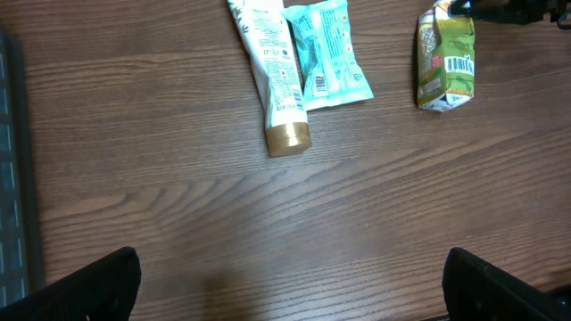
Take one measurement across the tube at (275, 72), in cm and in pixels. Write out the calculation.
Actual size ~ 4.8 cm
Edge pixels: (255, 78), (296, 68)
Size in the image = sqrt((296 - 255)**2 + (78 - 68)**2) = 42 px
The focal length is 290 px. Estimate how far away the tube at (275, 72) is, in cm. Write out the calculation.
Depth = focal length * actual size / size in the image = 290 * 4.8 / 42 = 33.1 cm
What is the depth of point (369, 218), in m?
0.352
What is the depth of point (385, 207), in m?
0.356
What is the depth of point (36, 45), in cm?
33.2
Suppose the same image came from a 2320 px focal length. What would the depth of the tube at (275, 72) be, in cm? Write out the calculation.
Depth = focal length * actual size / size in the image = 2320 * 4.8 / 42 = 265.1 cm
